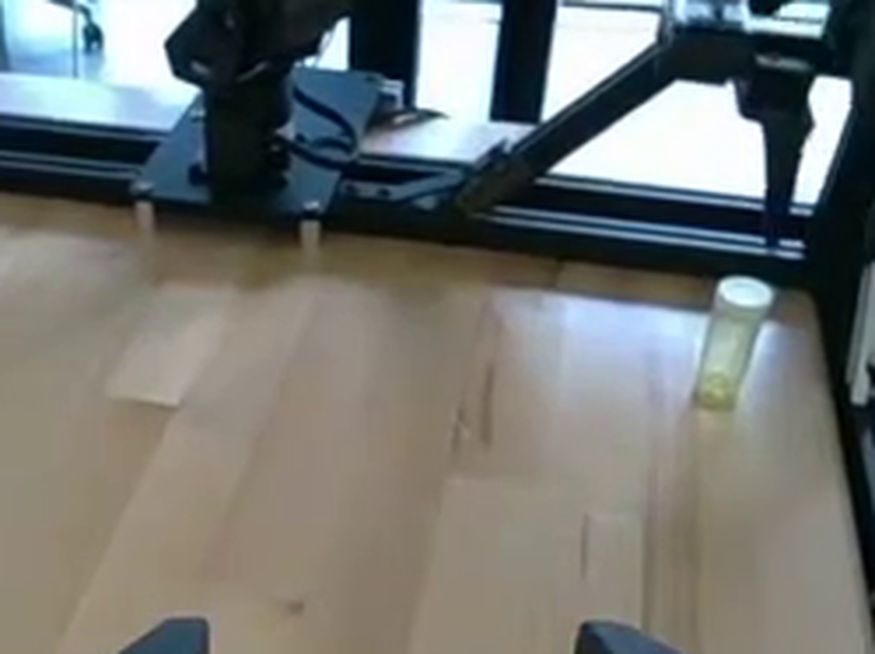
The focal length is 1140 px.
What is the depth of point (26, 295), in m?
0.671
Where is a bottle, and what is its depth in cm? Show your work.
Location: (747, 295)
Edge pixels: (716, 406), (748, 281)
Apparent span = sqrt((748 - 716)^2 + (406 - 281)^2) = 129 px
Physical span: about 6.6 cm
Depth = focal length * physical span / apparent span = 1140 * 6.6 / 129 = 58.3 cm
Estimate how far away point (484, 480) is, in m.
0.551
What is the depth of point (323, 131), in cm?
74.9
